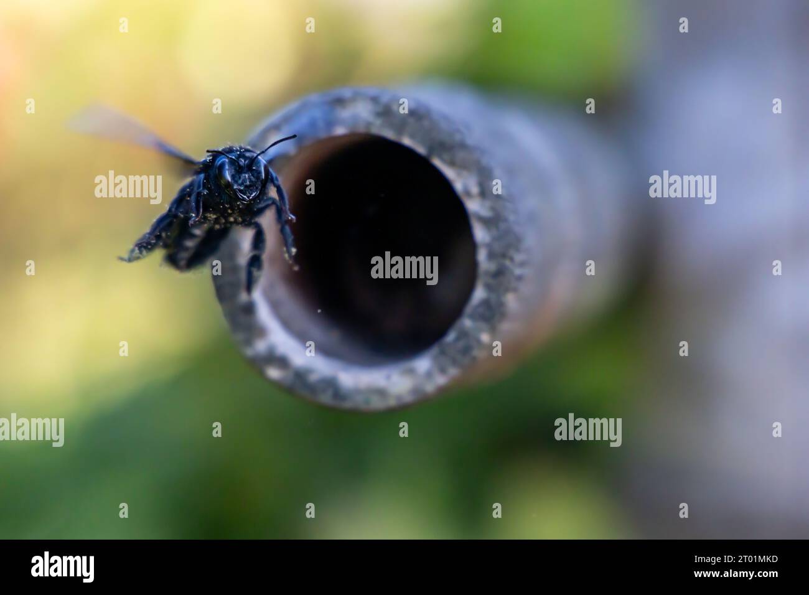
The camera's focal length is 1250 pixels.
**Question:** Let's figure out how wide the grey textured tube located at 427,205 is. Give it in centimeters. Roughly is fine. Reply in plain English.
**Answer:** It measures about 3 cm.

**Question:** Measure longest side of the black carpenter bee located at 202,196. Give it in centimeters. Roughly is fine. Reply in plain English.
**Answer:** It comes to about 3 cm.

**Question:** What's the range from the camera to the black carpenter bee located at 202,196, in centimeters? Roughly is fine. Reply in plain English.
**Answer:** I'd say 13 cm.

